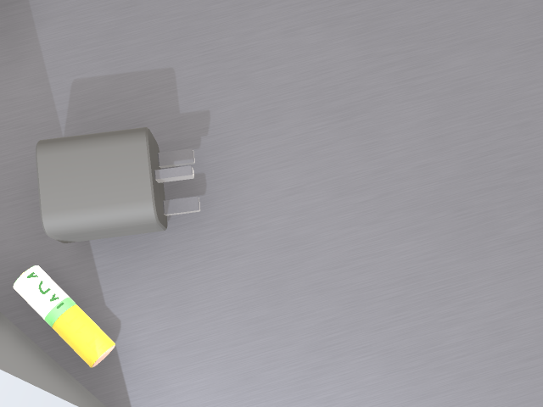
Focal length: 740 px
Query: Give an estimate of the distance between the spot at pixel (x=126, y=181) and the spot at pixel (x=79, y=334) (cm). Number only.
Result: 7.1
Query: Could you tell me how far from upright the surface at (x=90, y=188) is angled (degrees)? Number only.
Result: 90
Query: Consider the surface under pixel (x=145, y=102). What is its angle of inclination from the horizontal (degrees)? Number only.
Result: 0
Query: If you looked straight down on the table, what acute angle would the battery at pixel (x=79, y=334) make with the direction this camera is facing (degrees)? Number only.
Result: 49
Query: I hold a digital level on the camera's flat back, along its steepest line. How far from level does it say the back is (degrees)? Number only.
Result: 10
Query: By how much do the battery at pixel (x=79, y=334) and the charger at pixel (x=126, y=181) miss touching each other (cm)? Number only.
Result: 1.5
